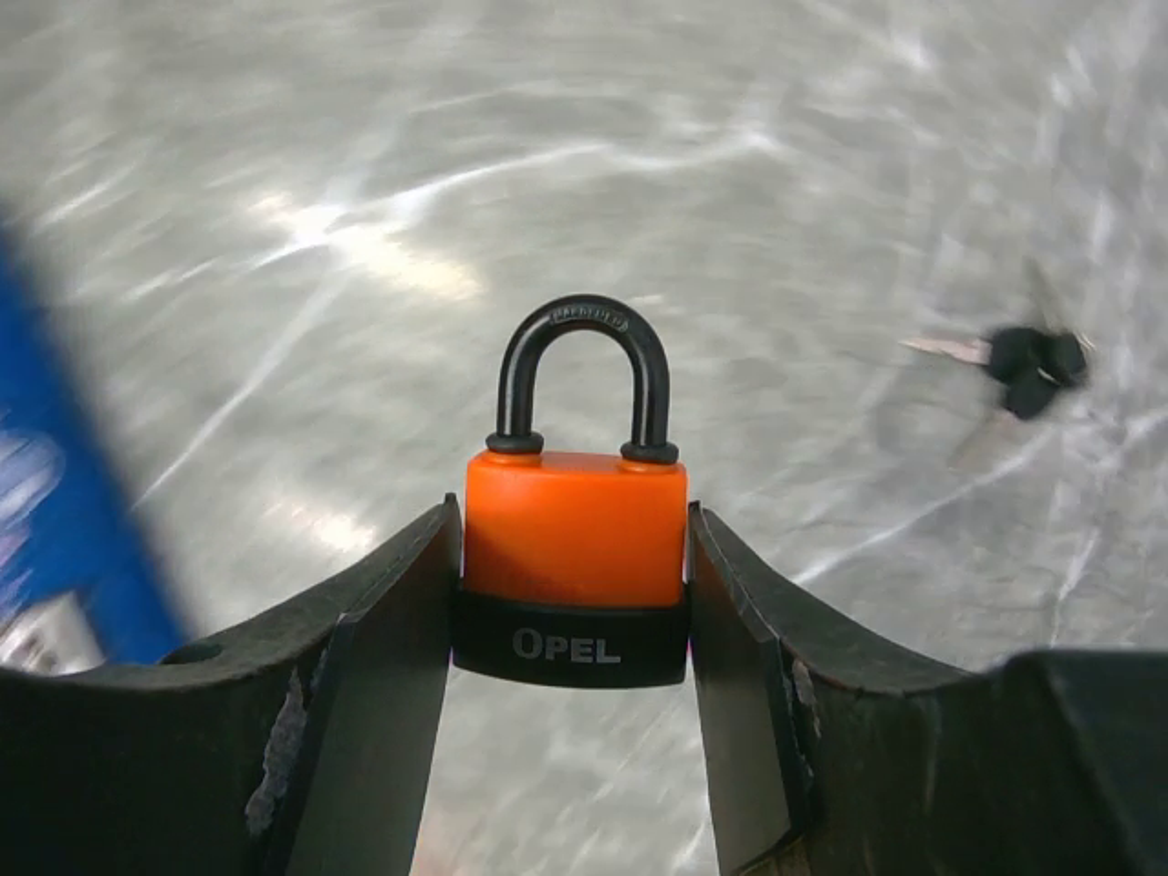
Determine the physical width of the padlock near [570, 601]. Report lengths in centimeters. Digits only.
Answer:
4.1
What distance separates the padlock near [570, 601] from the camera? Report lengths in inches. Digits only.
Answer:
5.2
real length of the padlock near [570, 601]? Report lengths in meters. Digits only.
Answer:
0.072
